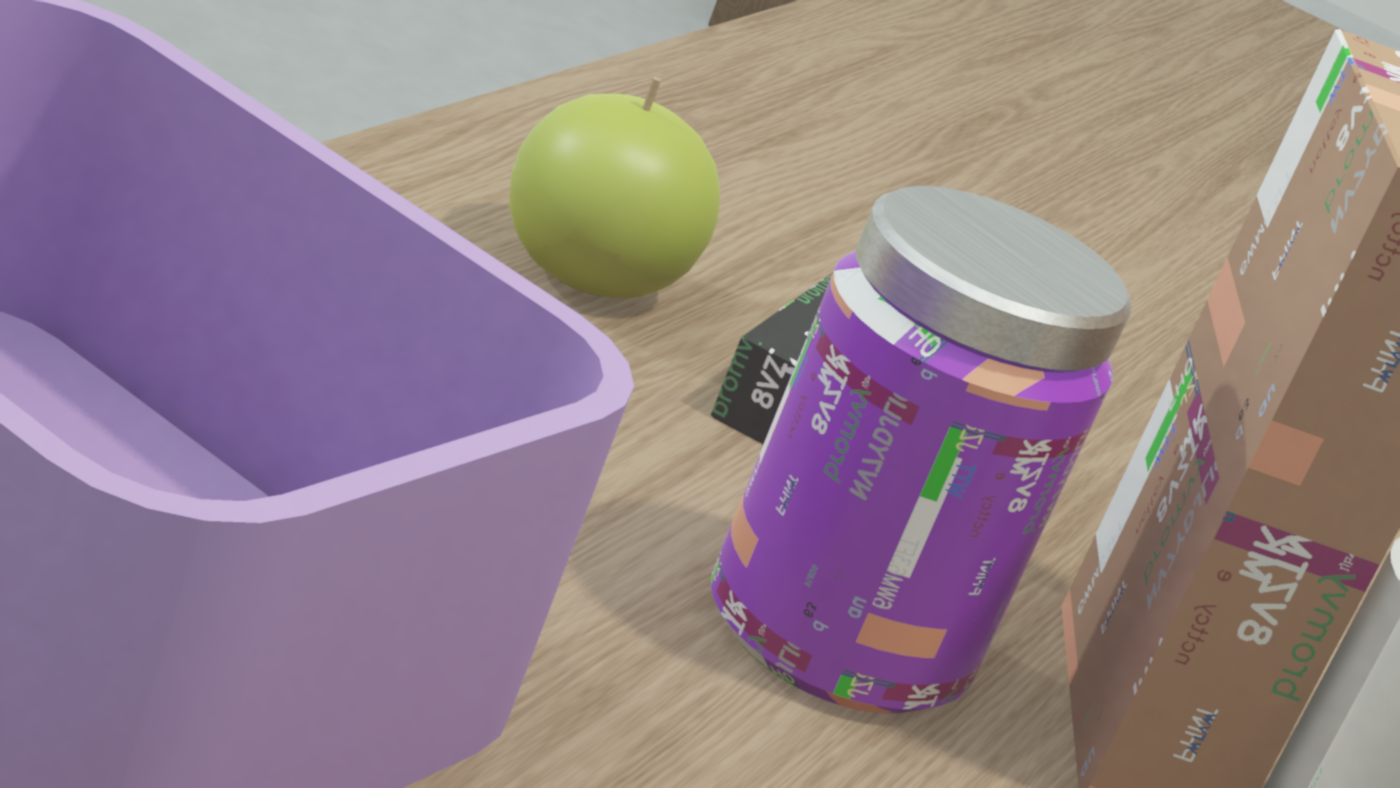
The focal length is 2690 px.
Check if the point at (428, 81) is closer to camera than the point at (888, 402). No
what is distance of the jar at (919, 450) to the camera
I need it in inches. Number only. 24.3
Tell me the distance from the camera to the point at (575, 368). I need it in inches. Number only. 22.8
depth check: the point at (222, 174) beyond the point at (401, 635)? Yes
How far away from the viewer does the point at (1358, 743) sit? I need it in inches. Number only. 19.7
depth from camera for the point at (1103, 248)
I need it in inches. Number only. 39.5
